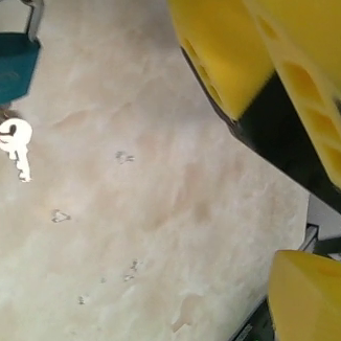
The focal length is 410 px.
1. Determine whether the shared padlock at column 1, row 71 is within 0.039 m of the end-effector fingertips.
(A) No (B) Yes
A
